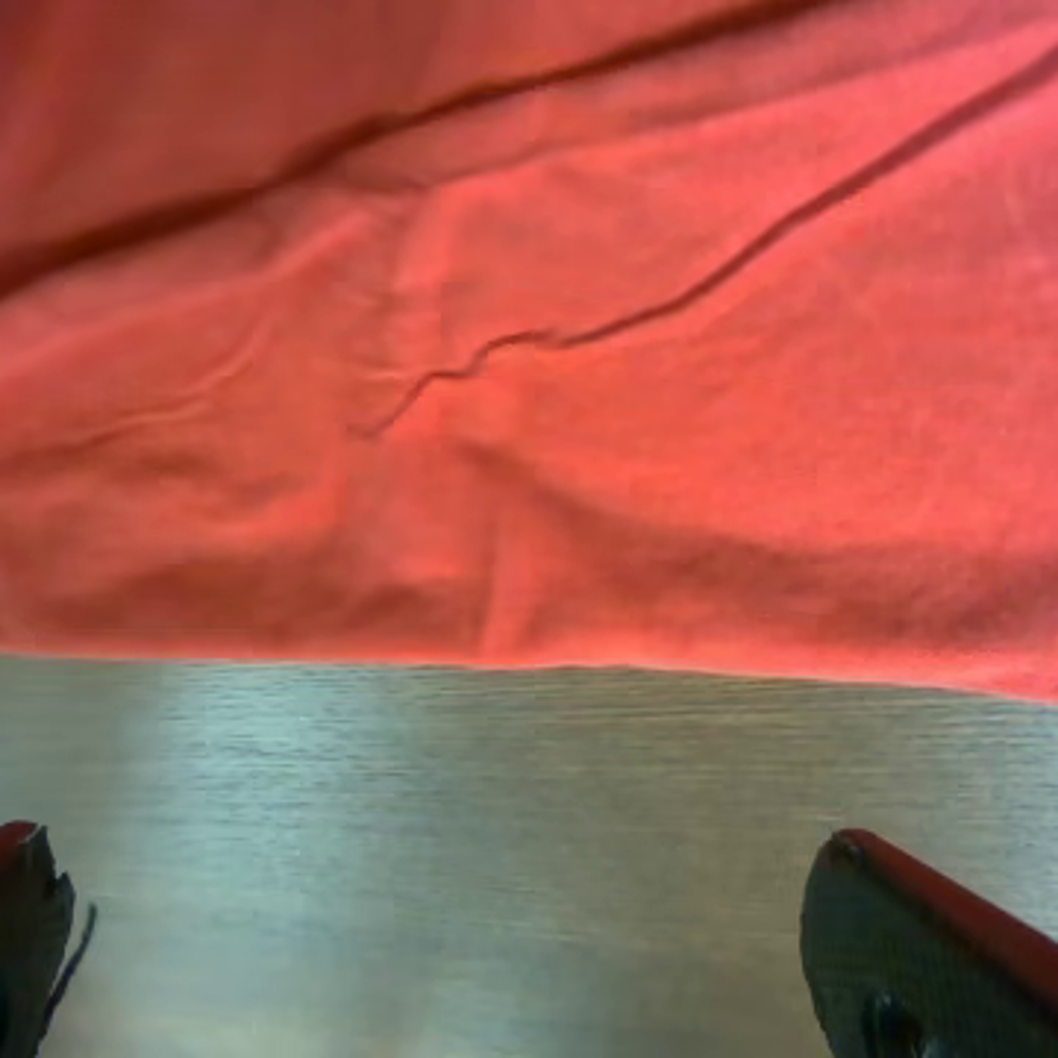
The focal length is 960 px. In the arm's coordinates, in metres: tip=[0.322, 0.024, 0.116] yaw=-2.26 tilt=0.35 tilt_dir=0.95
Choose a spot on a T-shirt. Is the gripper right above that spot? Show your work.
T-shirt: at (724, 336)
Going straight down, the gripper lands at: (642, 445)
Gap right in the image ≈ 0.013 m
Gap up in the image ≈ 0.025 m
Image right, in the arm's axes = (cos(yaw), sin(yaw)) = (cos(-2.26), sin(-2.26)) = (-0.636, -0.772)
Image up, in the arm's axes = (-sin(yaw), cos(yaw)) = (0.772, -0.636)
Move = gap right * image right + gap up * image up = 0.013 * (-0.636, -0.772) + 0.025 * (0.772, -0.636) = (0.011, -0.026) m
New position = tip + move = (0.322, 0.024) + (0.011, -0.026) = (0.333, -0.002) m
Length of the move = sqrt(0.011^2 + (-0.026)^2) = 0.028 m
Lined up (within 0.02 m)? 0.028 >= 0.02, so no
